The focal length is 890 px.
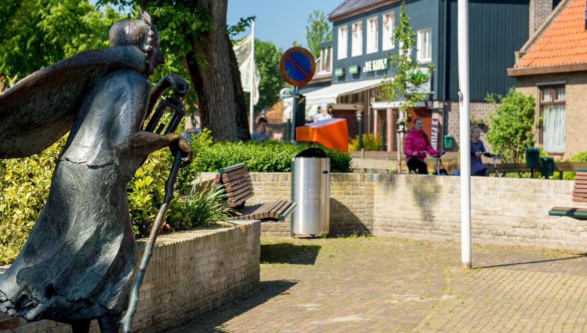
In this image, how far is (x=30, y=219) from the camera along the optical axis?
799 cm

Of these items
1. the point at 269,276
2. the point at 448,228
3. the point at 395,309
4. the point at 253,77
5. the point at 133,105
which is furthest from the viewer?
the point at 253,77

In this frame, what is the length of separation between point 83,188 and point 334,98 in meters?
43.4

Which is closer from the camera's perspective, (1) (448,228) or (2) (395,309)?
(2) (395,309)

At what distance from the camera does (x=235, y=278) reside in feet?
31.5

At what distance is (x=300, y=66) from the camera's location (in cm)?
1679

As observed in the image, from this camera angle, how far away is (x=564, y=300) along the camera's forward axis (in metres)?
9.40

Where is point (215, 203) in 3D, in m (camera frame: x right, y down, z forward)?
(-0.90, 0.43, 10.31)

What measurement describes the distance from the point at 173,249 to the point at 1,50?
27475mm

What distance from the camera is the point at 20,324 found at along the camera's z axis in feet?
19.5

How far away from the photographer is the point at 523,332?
25.7 feet

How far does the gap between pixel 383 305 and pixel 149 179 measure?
2691 mm

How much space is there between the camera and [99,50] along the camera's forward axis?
5.09 m

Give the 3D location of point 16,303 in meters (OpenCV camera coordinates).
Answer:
(-1.48, 0.73, 4.76)

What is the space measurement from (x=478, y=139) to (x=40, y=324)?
12.5 meters

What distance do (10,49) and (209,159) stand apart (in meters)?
23.5

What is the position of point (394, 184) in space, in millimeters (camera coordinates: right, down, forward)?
(1772, 321, 15660)

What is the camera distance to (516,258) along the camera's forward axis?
42.2 feet

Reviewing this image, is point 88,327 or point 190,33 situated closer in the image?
point 88,327

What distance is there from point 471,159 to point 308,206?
3732mm

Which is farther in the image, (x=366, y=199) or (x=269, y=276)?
(x=366, y=199)

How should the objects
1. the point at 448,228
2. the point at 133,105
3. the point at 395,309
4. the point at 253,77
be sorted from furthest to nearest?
1. the point at 253,77
2. the point at 448,228
3. the point at 395,309
4. the point at 133,105

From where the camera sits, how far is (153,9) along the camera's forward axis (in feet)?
57.1
